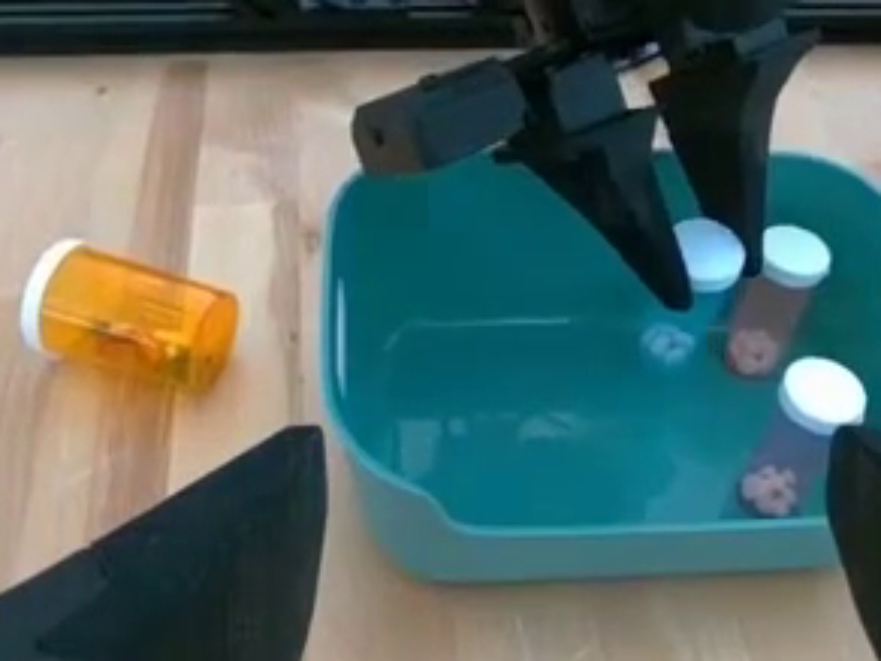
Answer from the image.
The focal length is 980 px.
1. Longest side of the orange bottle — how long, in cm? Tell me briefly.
Around 7.4 cm, longest side.
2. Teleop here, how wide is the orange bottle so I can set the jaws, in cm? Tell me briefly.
Around 4.2 cm across.
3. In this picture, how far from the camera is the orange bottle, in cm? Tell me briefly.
The camera is 35.0 cm from the orange bottle.
